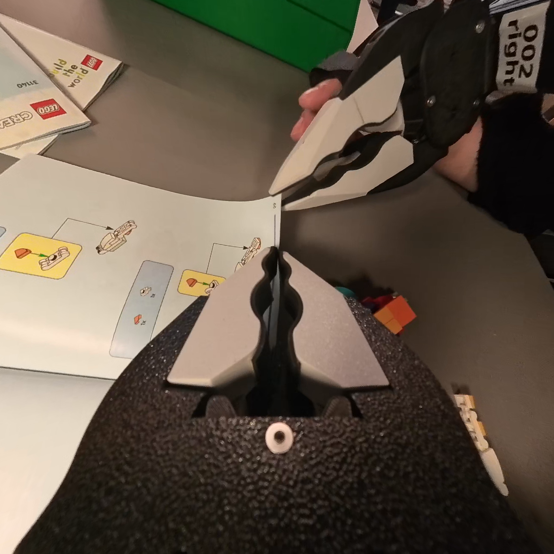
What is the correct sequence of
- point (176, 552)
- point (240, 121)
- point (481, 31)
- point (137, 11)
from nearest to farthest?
1. point (176, 552)
2. point (481, 31)
3. point (240, 121)
4. point (137, 11)

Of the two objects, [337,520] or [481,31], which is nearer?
[337,520]

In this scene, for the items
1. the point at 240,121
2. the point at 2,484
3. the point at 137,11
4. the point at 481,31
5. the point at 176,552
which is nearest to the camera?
the point at 176,552

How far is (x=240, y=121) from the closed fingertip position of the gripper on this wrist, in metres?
0.153

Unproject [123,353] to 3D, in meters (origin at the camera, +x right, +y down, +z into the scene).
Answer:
(-0.077, 0.038, 0.116)

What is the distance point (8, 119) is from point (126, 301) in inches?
6.21

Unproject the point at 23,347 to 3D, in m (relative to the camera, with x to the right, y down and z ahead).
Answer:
(-0.116, 0.032, 0.107)

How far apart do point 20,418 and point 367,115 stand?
0.743 ft

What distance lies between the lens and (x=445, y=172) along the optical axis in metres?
0.277

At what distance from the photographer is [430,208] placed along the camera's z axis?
24.8cm

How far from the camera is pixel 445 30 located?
130 mm

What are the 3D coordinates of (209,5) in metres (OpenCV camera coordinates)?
(-0.073, -0.292, 0.250)

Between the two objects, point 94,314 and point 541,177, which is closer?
point 94,314

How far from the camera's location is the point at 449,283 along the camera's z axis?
8.29 inches

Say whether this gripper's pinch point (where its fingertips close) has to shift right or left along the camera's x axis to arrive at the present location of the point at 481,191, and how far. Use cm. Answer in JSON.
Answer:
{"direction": "right", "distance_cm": 23.4}

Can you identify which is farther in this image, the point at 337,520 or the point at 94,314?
the point at 94,314

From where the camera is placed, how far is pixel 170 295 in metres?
0.129

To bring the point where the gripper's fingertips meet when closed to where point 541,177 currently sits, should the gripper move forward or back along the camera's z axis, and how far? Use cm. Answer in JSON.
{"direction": "forward", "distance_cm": 8.1}

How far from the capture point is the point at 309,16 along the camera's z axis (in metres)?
0.240

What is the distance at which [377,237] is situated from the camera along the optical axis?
0.209 metres

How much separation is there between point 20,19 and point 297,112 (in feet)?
0.812

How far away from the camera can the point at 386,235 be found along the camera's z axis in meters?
0.213

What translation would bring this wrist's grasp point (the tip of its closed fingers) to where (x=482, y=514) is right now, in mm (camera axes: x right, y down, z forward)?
(37, 58, -110)

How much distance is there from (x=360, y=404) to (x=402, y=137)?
0.170 metres

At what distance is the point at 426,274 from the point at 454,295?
1.20 inches

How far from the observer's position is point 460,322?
19.5 centimetres

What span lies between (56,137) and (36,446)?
0.619 feet
